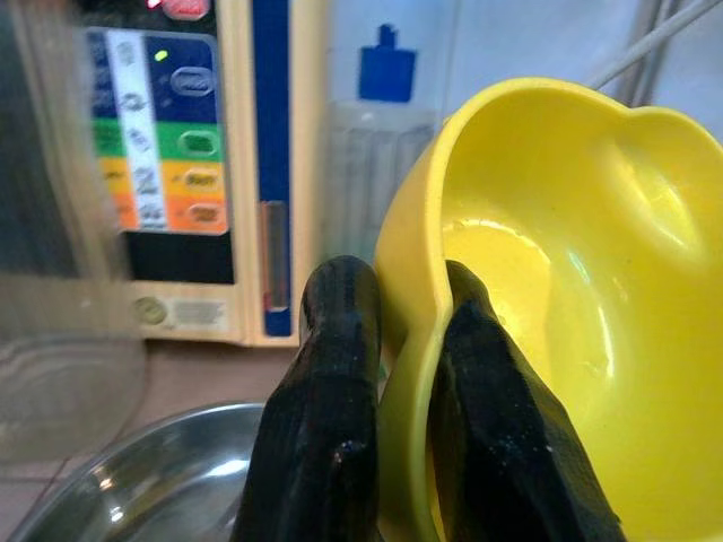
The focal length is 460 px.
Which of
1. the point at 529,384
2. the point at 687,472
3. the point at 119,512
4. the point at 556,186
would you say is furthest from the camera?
the point at 119,512

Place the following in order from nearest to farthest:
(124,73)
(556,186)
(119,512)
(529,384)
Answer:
1. (529,384)
2. (556,186)
3. (119,512)
4. (124,73)

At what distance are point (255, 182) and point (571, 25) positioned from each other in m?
0.33

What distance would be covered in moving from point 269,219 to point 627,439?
19.5 cm

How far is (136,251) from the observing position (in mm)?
258

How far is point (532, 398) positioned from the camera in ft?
0.20

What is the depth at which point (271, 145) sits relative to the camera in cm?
23.6

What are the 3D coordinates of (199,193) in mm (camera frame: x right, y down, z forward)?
(-88, -41, 245)

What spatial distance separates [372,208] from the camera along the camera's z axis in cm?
24.9

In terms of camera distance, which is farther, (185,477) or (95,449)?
(95,449)

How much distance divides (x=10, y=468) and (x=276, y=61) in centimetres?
24.2

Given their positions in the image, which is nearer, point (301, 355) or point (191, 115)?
point (301, 355)

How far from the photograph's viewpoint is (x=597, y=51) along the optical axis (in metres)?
0.40

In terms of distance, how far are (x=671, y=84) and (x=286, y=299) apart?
0.41 metres

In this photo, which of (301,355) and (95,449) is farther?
(95,449)

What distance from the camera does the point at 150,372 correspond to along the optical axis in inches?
11.28

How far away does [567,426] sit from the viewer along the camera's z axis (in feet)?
0.20

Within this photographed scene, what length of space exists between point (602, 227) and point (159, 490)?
0.693 feet

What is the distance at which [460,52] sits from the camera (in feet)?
1.30

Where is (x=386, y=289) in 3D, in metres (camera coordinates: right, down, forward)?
(0.005, 0.004, 0.093)

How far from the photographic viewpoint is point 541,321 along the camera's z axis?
0.521 feet

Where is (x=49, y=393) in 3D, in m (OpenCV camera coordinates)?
(-0.166, 0.067, 0.238)

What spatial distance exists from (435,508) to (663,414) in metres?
0.11
